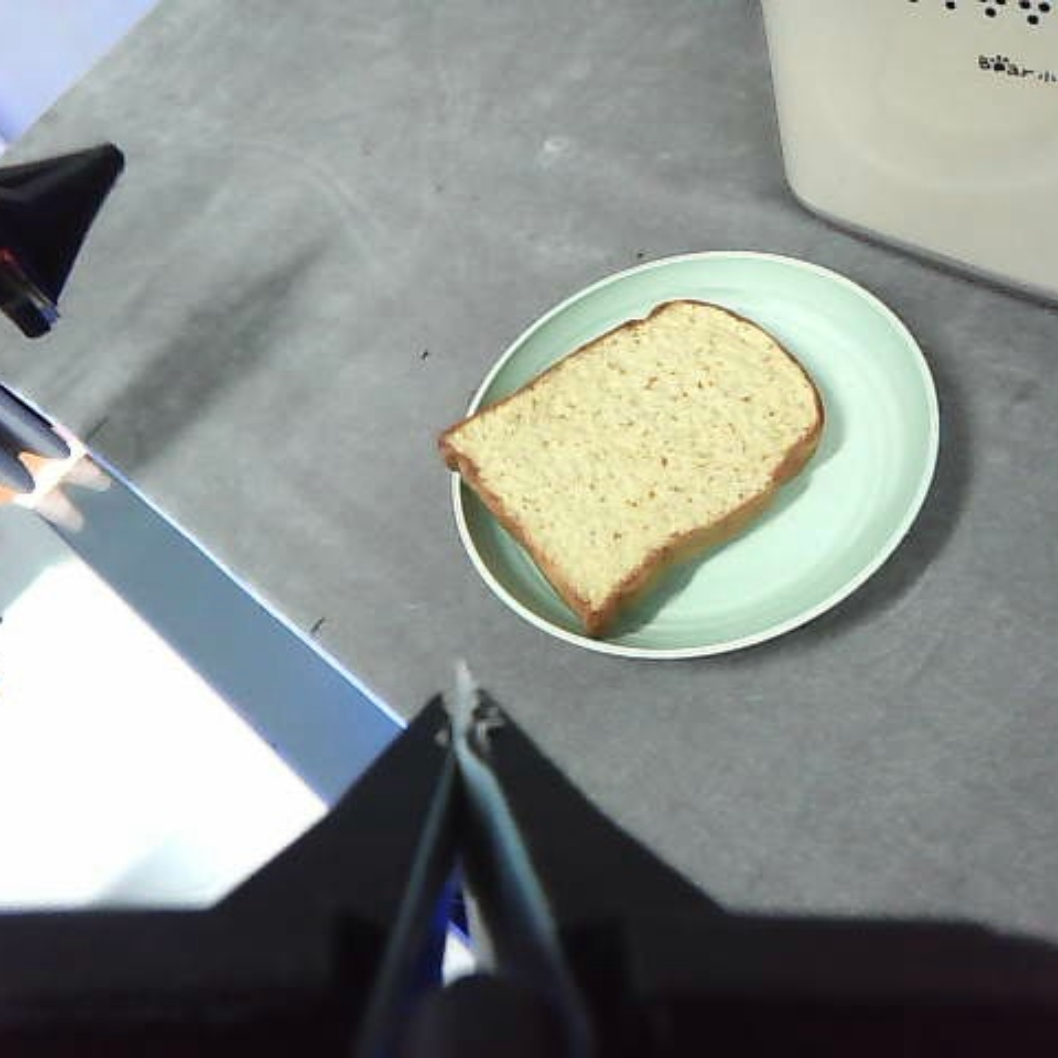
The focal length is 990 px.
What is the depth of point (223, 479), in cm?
52.9
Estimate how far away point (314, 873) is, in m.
0.084
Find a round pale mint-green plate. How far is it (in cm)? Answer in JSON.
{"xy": [834, 523], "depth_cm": 39.0}
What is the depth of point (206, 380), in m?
0.570
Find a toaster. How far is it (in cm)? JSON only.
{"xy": [970, 133], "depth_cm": 35.0}
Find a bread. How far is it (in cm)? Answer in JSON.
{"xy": [653, 441], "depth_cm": 41.1}
